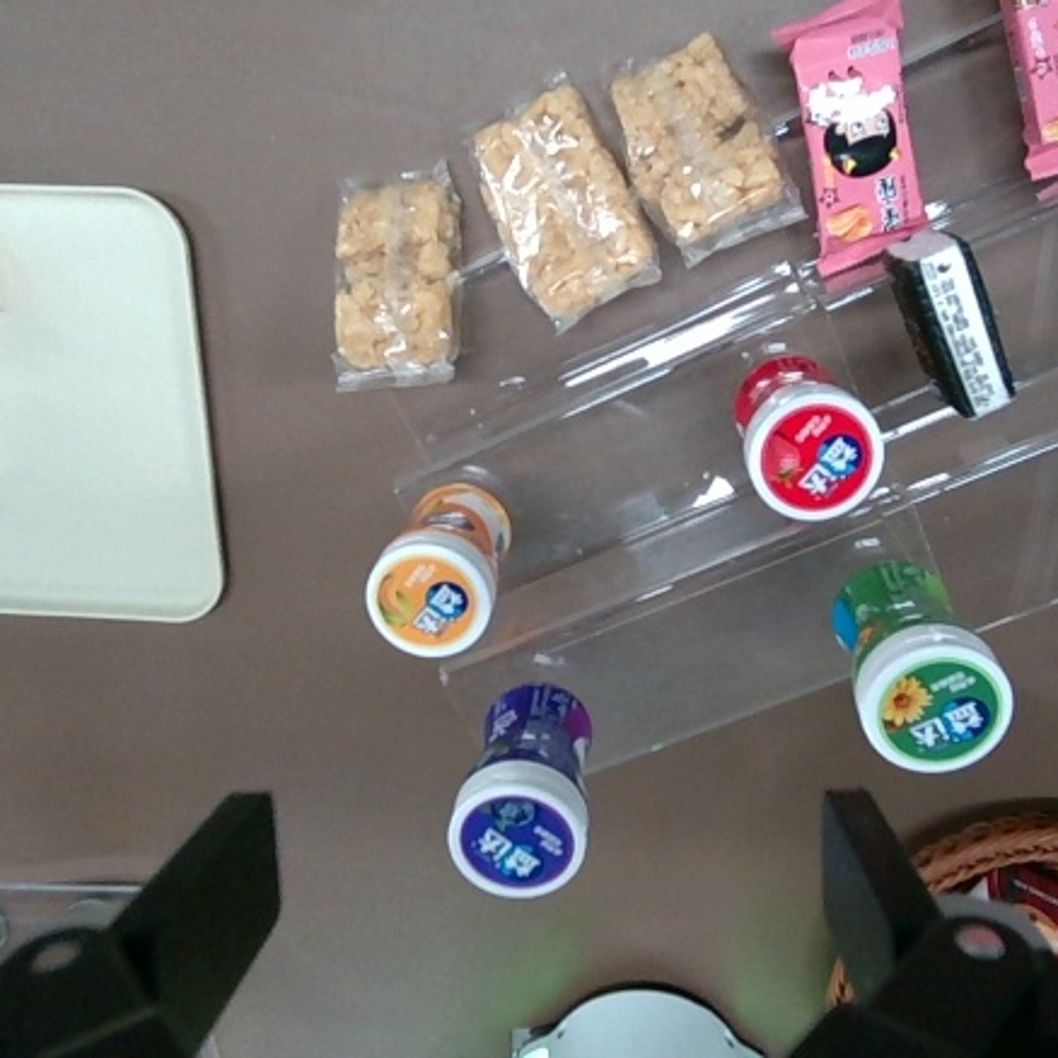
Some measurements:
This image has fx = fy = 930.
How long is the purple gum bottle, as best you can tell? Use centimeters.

approximately 9.1 cm

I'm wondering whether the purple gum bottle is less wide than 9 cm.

yes

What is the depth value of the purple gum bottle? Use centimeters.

approximately 35.7 cm

